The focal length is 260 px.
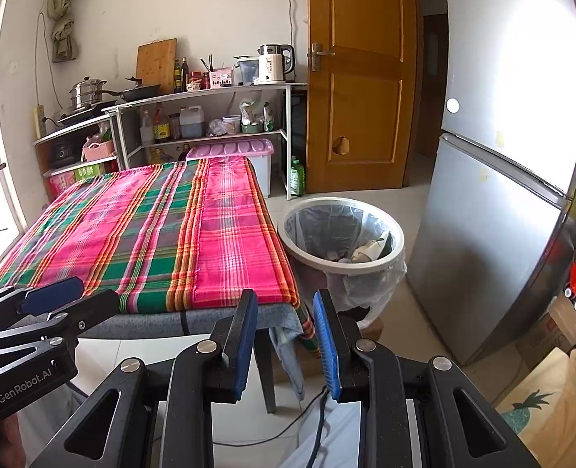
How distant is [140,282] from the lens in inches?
11.14

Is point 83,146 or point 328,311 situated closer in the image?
point 328,311

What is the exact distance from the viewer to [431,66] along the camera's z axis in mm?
2233

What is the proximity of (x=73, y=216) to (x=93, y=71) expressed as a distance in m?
1.732

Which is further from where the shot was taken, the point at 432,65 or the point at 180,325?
the point at 432,65

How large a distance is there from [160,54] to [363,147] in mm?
1562

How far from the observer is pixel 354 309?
0.430 m

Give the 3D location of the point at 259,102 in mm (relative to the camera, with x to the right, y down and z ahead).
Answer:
(-183, -872, 1530)

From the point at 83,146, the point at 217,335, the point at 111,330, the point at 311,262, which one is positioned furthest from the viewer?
the point at 83,146

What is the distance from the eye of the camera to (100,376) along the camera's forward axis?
58.6cm

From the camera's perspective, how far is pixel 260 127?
5.271ft

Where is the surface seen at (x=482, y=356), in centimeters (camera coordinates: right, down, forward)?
(68.6, 42.8, 62.5)

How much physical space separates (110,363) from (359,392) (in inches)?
36.80

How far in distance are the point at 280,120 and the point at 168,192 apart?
4.539 feet

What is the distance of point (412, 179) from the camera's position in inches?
79.31

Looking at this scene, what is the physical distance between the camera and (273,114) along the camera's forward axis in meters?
1.662

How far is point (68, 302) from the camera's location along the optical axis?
13.7 cm
